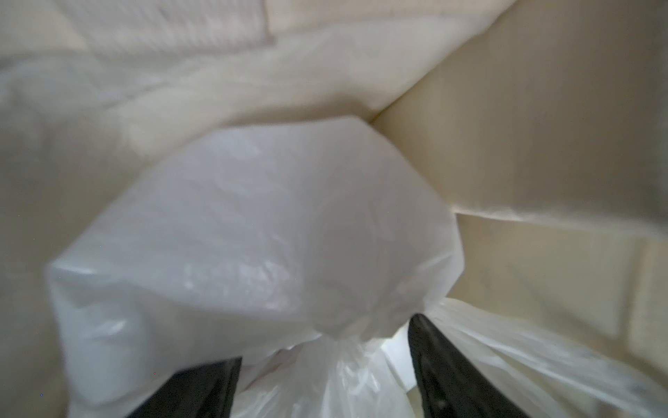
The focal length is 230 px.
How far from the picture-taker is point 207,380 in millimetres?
65

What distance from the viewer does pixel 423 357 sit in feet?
0.283

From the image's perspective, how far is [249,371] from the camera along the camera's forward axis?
20.8 centimetres

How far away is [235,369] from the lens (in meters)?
0.081

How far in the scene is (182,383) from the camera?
6.3 centimetres

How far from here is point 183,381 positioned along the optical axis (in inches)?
2.51

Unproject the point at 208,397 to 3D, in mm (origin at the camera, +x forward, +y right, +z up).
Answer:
(64, -33, -52)

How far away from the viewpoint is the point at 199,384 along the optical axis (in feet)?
0.208

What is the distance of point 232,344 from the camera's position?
7.9 cm

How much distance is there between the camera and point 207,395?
6.3 centimetres
